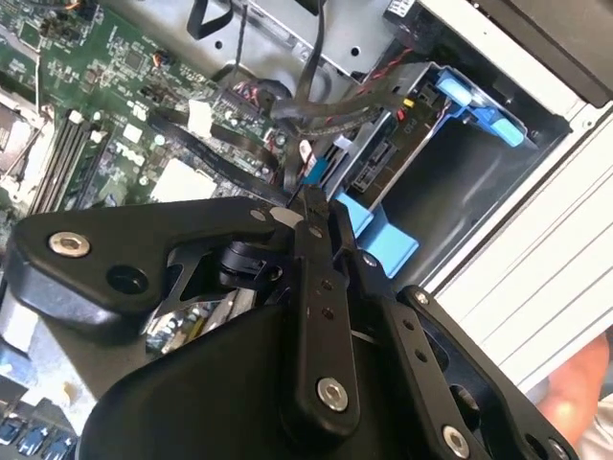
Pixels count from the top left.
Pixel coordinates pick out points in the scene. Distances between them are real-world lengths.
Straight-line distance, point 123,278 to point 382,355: 5.8cm.
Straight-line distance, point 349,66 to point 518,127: 10.0cm.
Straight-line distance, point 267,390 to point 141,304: 2.7cm.
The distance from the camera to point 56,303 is 6.3cm.
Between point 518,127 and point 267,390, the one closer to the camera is point 267,390.
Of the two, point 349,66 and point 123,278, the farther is point 349,66.
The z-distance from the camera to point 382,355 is 8.7cm.
